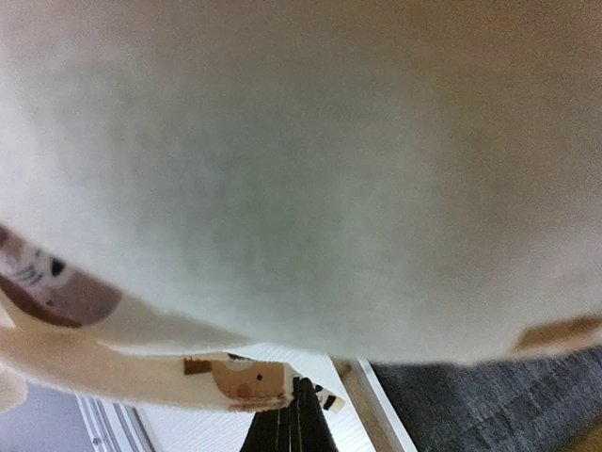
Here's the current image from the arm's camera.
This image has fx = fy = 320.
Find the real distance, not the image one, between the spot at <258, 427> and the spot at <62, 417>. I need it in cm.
47.9 cm
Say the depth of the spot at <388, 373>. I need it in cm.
19.2 cm
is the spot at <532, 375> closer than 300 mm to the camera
yes
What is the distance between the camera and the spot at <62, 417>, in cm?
32.8 cm
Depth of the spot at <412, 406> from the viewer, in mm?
177 mm
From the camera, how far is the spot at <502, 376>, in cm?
16.2 cm
